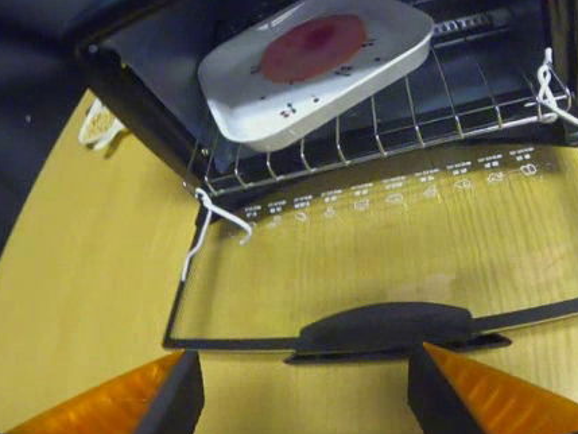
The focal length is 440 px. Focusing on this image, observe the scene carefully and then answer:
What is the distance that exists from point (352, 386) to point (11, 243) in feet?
1.67

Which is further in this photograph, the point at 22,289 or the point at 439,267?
the point at 22,289

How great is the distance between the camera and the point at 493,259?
0.23m

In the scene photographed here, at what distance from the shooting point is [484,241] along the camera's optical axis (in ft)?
0.79

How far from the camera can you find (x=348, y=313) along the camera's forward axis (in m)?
0.24

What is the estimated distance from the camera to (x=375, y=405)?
0.718 ft

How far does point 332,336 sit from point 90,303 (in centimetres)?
24.9

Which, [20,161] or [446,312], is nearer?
[446,312]

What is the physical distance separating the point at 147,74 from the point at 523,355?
0.29m

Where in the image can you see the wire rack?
(427, 113)

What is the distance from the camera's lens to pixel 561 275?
0.21 m

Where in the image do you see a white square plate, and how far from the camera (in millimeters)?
(314, 68), 267 millimeters

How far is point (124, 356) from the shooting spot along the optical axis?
0.32 metres

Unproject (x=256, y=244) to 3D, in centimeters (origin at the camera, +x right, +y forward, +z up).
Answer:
(-2.3, 31.8, -2.3)

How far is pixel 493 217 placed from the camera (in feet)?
0.81

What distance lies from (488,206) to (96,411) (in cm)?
23.8

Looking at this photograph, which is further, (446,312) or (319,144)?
(319,144)

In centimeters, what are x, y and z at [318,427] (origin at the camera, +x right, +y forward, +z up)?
(1.6, 22.5, -13.9)

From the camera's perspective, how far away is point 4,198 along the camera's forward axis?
2.526 ft
